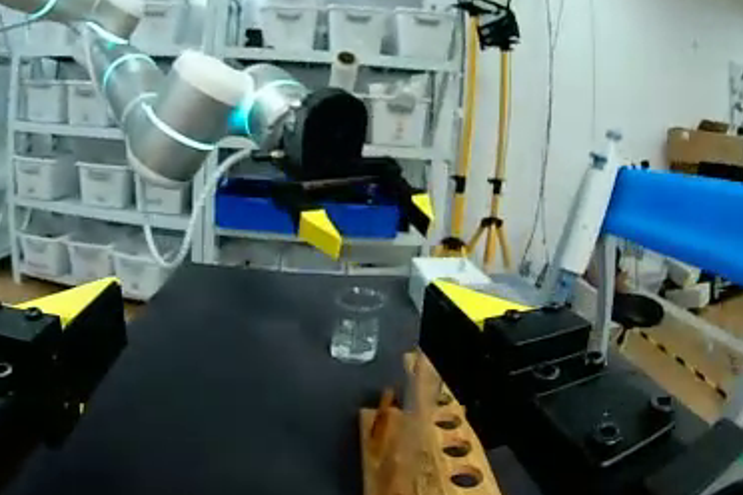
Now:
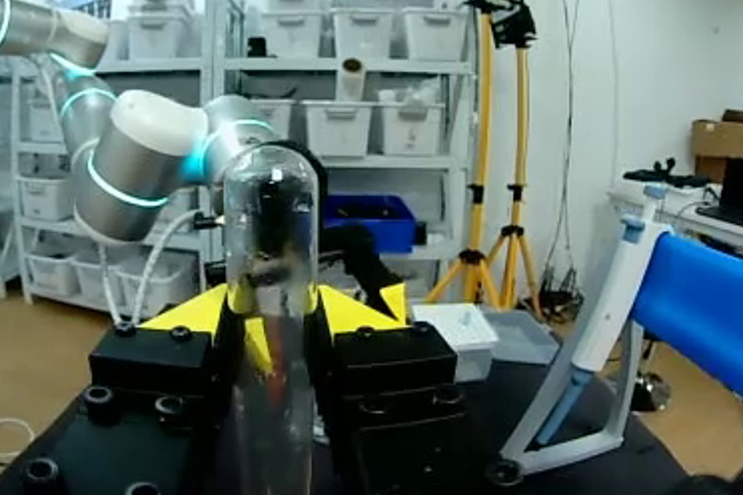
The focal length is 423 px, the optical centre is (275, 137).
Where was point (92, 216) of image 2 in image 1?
[146, 157]
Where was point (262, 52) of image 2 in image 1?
[259, 43]
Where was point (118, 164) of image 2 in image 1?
[179, 111]
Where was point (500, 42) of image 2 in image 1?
[485, 45]
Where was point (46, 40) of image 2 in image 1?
[89, 10]
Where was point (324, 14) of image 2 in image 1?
[320, 10]
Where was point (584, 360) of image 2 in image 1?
[567, 261]
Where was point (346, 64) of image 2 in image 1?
[341, 57]
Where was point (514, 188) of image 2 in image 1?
[494, 182]
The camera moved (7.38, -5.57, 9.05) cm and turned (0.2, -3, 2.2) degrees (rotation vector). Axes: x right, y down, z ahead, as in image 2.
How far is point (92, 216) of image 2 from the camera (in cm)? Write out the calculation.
In image 1: (146, 157)
Lens distortion: too large to triangulate
Depth ≈ 42.2 cm
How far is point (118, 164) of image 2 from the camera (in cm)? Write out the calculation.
In image 1: (179, 111)
Lens distortion: too large to triangulate
Depth ≈ 40.8 cm
